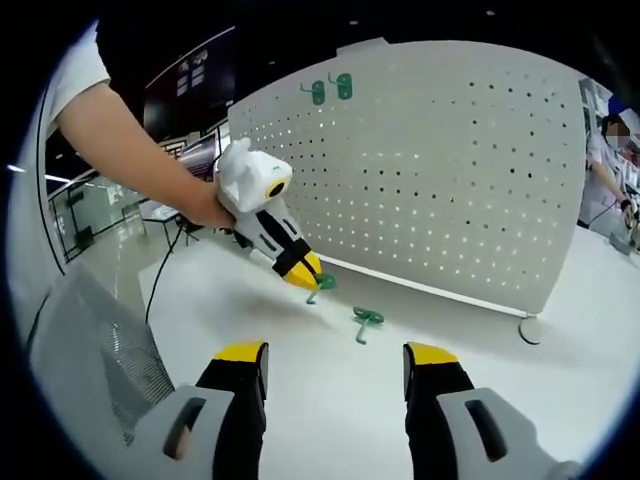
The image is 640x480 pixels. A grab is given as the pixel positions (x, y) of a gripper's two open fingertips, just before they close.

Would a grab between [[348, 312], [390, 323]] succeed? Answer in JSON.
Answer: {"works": true}

